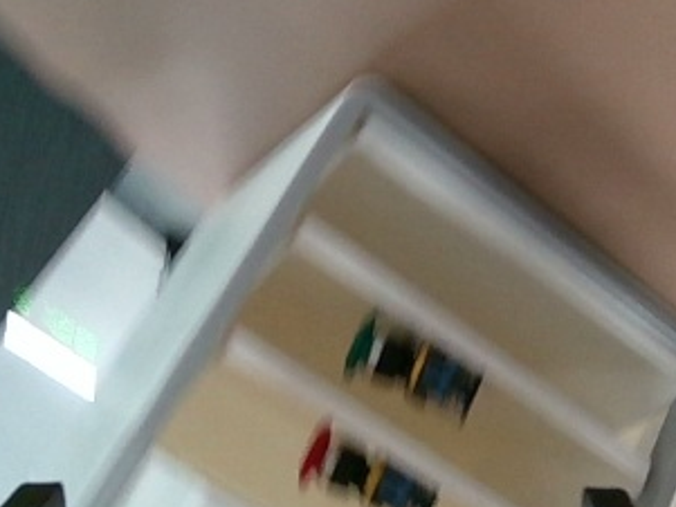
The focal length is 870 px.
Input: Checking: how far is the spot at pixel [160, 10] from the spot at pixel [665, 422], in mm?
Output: about 396 mm
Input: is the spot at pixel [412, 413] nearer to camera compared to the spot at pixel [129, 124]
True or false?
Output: true
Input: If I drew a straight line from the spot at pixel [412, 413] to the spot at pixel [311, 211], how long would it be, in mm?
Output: about 136 mm
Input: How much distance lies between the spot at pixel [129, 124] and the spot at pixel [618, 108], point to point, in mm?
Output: about 512 mm
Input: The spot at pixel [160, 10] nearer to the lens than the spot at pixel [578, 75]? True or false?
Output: false
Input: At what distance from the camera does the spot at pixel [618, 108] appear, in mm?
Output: about 365 mm
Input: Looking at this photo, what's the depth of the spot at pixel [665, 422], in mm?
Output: about 517 mm
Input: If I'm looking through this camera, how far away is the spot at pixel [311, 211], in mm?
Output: about 456 mm
